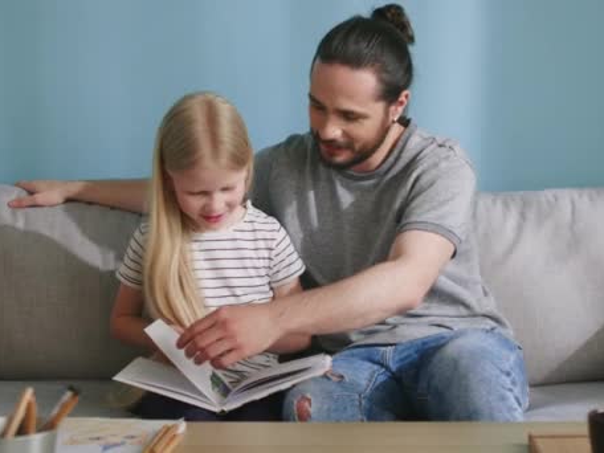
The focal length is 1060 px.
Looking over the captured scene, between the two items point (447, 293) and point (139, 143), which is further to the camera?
point (139, 143)

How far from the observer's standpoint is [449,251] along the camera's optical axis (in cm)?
184

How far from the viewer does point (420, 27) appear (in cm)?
242

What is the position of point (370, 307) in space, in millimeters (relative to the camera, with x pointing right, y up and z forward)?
(107, -128, 1669)

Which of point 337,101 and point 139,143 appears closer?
point 337,101

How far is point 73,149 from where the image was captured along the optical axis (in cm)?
246

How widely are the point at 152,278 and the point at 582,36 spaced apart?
1.19 m

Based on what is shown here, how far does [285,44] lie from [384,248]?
0.69 meters

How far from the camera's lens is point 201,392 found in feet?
5.19

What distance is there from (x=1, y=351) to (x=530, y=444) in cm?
126

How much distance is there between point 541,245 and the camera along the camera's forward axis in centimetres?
219

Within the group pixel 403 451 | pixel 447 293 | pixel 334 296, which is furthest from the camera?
pixel 447 293

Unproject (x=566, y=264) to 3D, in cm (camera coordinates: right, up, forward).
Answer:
(54, -8, 217)

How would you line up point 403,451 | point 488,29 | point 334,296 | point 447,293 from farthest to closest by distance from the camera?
1. point 488,29
2. point 447,293
3. point 334,296
4. point 403,451

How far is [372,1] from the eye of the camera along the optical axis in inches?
95.2

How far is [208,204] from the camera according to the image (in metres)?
1.83

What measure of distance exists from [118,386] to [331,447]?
87 cm

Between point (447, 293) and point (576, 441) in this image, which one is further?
point (447, 293)

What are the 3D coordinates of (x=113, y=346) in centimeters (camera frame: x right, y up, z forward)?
(-38, -24, 213)

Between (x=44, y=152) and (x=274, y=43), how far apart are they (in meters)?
0.59

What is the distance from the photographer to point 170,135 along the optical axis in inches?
72.7

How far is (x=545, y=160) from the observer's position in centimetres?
246

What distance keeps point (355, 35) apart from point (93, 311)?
0.76m
